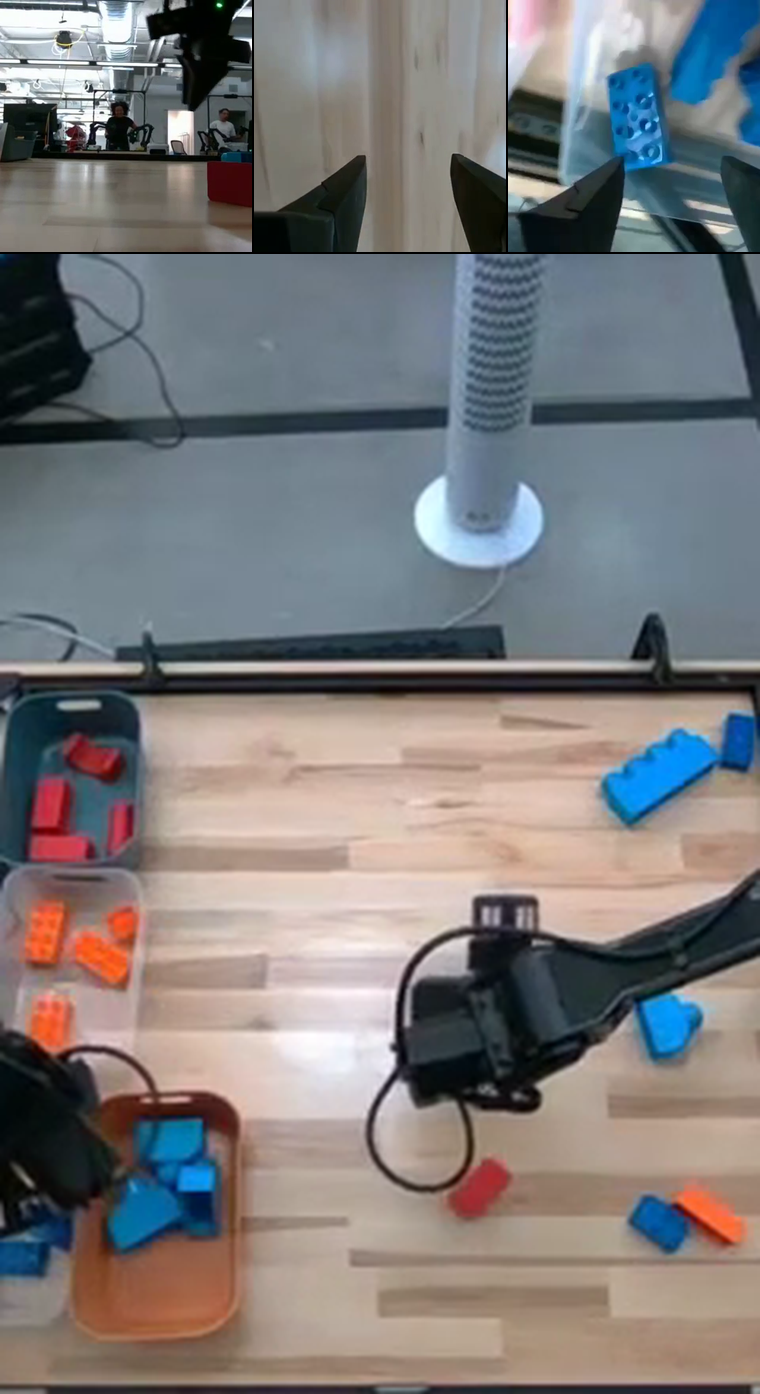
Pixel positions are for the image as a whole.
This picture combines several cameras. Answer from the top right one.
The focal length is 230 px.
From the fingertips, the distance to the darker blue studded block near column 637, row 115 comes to 4.7 centimeters.
